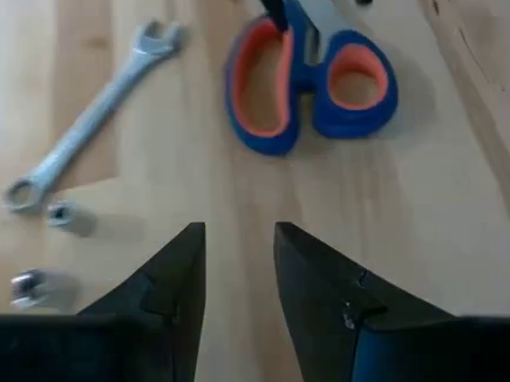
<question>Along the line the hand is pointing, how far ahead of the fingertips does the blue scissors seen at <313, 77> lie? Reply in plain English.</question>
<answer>Approximately 90 millimeters.</answer>
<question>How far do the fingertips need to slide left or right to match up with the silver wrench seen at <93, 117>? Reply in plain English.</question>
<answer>77 millimeters to the left.</answer>
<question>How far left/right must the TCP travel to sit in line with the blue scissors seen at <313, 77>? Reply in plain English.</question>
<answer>Around 39 millimeters to the right.</answer>
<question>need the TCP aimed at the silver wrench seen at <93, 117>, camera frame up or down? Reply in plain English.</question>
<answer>Up.</answer>
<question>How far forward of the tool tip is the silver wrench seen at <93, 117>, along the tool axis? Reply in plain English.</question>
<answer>116 millimeters ahead.</answer>
